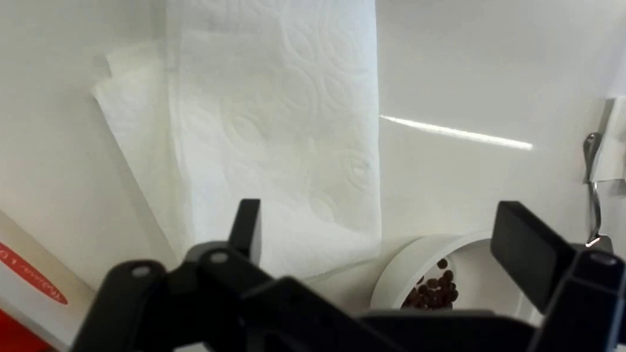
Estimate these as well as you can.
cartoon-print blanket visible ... no
